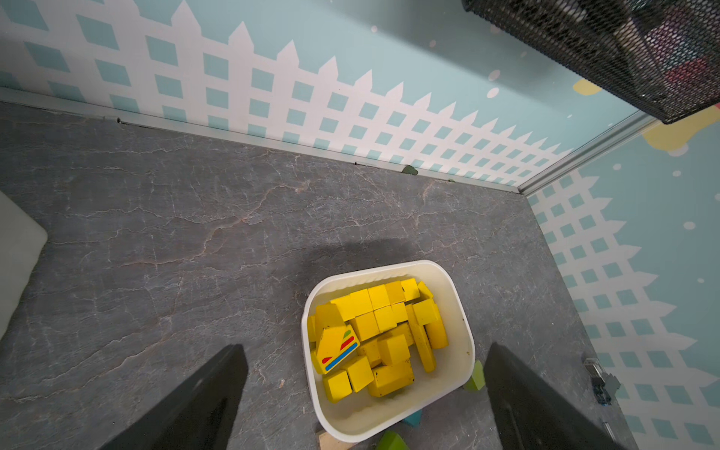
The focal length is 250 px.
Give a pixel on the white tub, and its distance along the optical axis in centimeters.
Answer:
(390,271), 36.3 centimeters

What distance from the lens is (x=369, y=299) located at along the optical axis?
365 millimetres

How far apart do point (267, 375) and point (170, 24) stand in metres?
0.409

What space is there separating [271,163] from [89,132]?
22.4cm

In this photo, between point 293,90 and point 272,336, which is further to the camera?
point 293,90

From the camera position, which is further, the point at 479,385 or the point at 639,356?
the point at 639,356

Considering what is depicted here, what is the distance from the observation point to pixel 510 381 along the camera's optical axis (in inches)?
3.17

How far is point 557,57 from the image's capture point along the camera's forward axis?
0.728 ft

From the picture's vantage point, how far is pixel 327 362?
303 millimetres

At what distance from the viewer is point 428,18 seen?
1.122 ft

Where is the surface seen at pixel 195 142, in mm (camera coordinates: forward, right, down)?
(381, -255, -108)

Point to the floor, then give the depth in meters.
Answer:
(362, 249), 0.431 meters

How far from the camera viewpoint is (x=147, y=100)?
36.9 centimetres

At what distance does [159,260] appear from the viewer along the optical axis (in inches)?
11.87

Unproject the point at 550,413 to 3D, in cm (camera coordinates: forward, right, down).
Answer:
(6.4, 4.8, 4.7)

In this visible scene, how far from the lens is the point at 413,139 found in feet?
1.760

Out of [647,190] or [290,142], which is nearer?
[290,142]

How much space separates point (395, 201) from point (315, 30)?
298 millimetres

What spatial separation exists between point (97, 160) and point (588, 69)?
55.8 centimetres
